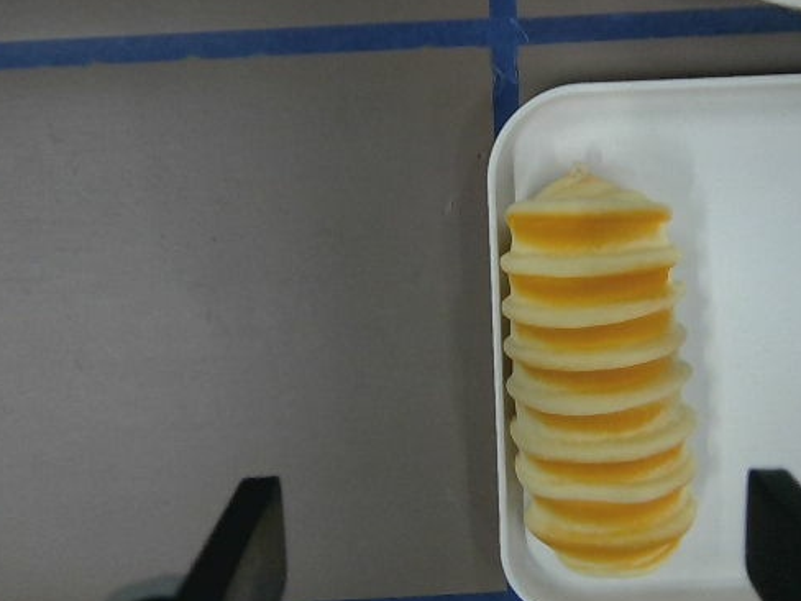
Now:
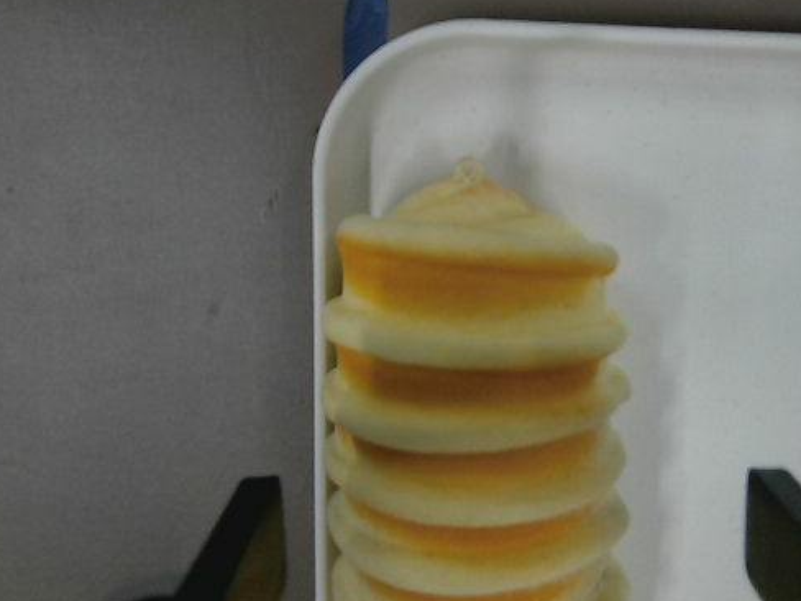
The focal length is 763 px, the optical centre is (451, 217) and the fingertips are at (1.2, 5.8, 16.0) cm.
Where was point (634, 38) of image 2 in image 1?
[666, 87]
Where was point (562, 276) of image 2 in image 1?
[644, 221]
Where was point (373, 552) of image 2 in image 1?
[548, 397]
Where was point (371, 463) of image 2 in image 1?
[543, 342]
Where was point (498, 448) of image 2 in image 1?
[619, 320]
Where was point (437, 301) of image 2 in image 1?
[578, 241]
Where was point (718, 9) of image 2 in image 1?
[710, 64]
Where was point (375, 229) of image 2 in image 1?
[535, 205]
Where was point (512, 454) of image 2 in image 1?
[627, 323]
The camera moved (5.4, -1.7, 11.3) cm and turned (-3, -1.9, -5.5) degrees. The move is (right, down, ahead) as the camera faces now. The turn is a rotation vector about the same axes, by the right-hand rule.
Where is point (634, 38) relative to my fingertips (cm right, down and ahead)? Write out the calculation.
In image 1: (666, 87)
Lens distortion: small
Corrected for the turn = (666, 87) rotated by (3, 1.9, 5.5) degrees = (709, 67)
Shift in x = 709 - 634 = 75 px
Pixels from centre = 709 - 451 = 258 px
Depth = (focal length · move right - pixels from centre · move ahead) / shift = (763 · 5.4 - 258 · 11.3) / 75 = (4120.2 - 2915.4) / 75 = 1204.8 / 75 = 16.1 cm
Right of the camera = (x - centre x) · depth / focal length = (634 - 451) · 16.1 / 763 = 3.9 cm
Down from the camera = (y - centre y) · depth / focal length = (38 - 217) · 16.1 / 763 = -3.8 cm
Offset = (right, down, depth) - fingertips = (3.9, -3.8, 16.1) - (1.2, 5.8, 16.0) = (2.7, -9.6, 0.1) cm
Is that point where the fingertips would close? no
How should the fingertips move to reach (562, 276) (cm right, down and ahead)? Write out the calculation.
In image 1: (644, 221)
Lens distortion: small
Corrected for the turn = (644, 221) rotated by (3, 1.9, 5.5) degrees = (672, 201)
Shift in x = 672 - 562 = 110 px
Pixels from centre = 672 - 451 = 221 px
Depth = (focal length · move right - pixels from centre · move ahead) / shift = (763 · 5.4 - 221 · 11.3) / 110 = (4120.2 - 2497.3) / 110 = 1622.9 / 110 = 14.8 cm
Right of the camera = (x - centre x) · depth / focal length = (562 - 451) · 14.8 / 763 = 2.2 cm
Down from the camera = (y - centre y) · depth / focal length = (276 - 217) · 14.8 / 763 = 1.1 cm
Offset = (right, down, depth) - fingertips = (2.2, 1.1, 14.8) - (1.2, 5.8, 16.0) = (1.0, -4.7, -1.2) cm
Is that point where the fingertips would close? no
